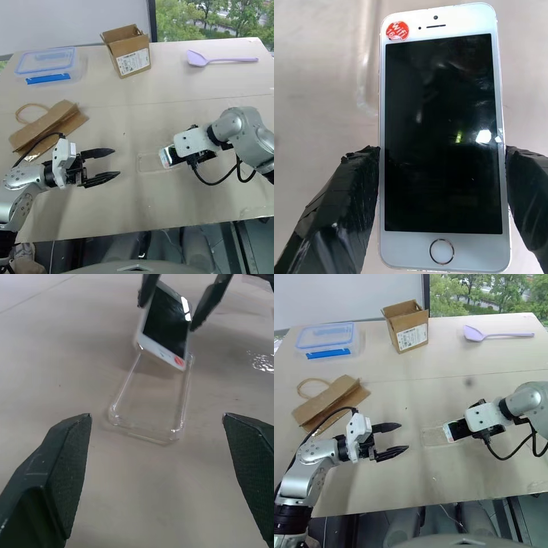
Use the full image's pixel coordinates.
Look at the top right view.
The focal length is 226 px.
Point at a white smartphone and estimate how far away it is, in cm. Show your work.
Pixel: (440, 137)
Endpoints: (379, 138), (504, 138)
Apparent size = 504 − 379 = 125 px
Real size ≈ 5.3 cm
Depth = focal length × real size ÷ apparent size = 226 × 5.3 ÷ 125 = 9.6 cm
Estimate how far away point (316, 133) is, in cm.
11.6
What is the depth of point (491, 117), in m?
0.095
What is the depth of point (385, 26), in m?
0.109
